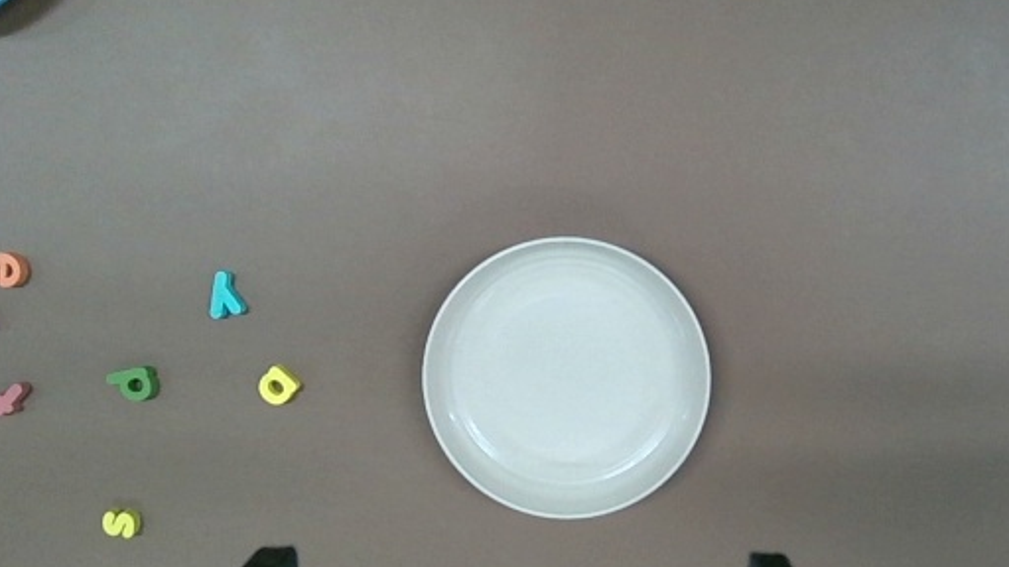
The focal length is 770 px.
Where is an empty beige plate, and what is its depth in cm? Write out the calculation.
Pixel: (566, 377)
Edge pixels: (422, 378), (710, 378)
Size in the image = 710 - 422 = 288 px
Real size ≈ 19.8 cm
Depth = focal length · real size / size in the image = 770 · 19.8 / 288 = 52.9 cm
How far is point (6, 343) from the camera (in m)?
0.56
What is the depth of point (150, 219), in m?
0.55
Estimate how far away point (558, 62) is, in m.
0.52
